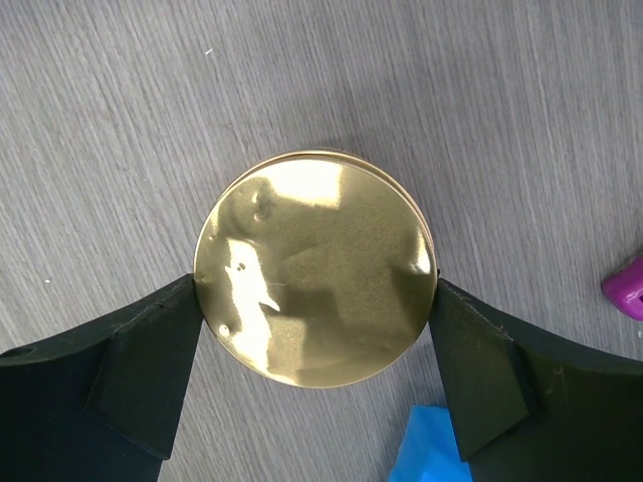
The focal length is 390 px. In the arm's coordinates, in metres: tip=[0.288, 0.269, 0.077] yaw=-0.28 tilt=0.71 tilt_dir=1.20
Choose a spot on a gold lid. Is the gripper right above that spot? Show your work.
Gold lid: at (315, 273)
Going straight down, the gripper lands at: (315, 288)
Gap right in the image ≈ -0.001 m
Gap up in the image ≈ 0.011 m
Image right, in the arm's axes = (cos(yaw), sin(yaw)) = (cos(-0.28), sin(-0.28)) = (0.961, -0.276)
Image up, in the arm's axes = (-sin(yaw), cos(yaw)) = (0.276, 0.961)
Move = gap right × image right + gap up × image up = -0.001 × (0.961, -0.276) + 0.011 × (0.276, 0.961) = (0.002, 0.011) m
Target = tip + move = (0.288, 0.269) + (0.002, 0.011) = (0.290, 0.280) m
Length of the move = √(0.002² + 0.011²) = 0.011 m
Lined up (within 0.02 m)? 0.011 < 0.02, so yes
